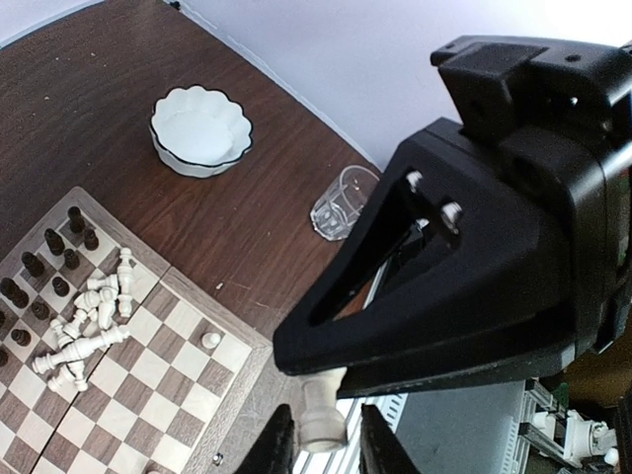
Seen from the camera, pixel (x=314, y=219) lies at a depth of 0.476 m.
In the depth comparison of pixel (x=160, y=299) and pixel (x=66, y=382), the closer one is pixel (x=66, y=382).
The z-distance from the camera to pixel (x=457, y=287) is 0.065 m.
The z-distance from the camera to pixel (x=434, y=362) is 0.086 m.
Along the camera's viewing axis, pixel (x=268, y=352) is 0.347 m out.
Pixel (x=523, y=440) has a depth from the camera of 0.574 m.
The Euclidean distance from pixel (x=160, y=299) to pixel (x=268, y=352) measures 0.128 m.
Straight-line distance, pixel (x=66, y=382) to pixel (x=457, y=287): 0.326 m.
